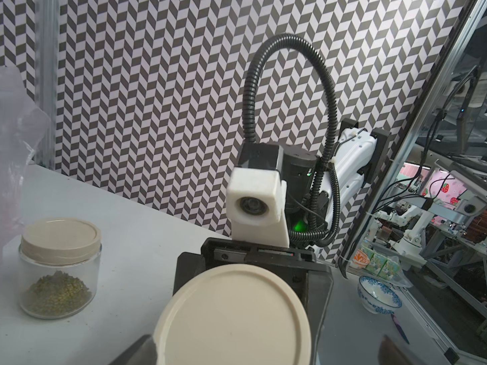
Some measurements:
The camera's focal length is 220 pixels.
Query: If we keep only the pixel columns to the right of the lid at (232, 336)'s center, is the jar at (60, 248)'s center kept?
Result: No
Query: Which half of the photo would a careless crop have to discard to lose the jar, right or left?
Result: Left
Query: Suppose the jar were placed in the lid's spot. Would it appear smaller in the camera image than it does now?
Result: No
